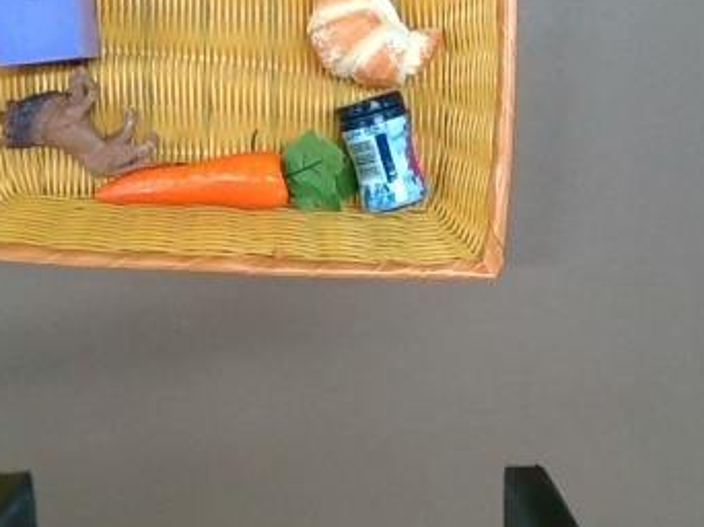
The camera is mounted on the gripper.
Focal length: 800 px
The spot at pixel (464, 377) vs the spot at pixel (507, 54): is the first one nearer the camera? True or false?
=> False
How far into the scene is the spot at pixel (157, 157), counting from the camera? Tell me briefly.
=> Its depth is about 57.7 centimetres.
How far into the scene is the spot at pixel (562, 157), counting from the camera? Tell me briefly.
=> About 59.1 centimetres.
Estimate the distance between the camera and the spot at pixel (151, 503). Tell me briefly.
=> It's 63.7 centimetres away.
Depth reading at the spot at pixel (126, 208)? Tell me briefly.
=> Roughly 56.9 centimetres.
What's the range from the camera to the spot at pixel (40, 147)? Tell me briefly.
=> Its depth is about 55.8 centimetres.
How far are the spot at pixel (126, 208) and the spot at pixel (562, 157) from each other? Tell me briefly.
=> Around 32.2 centimetres, point to point.
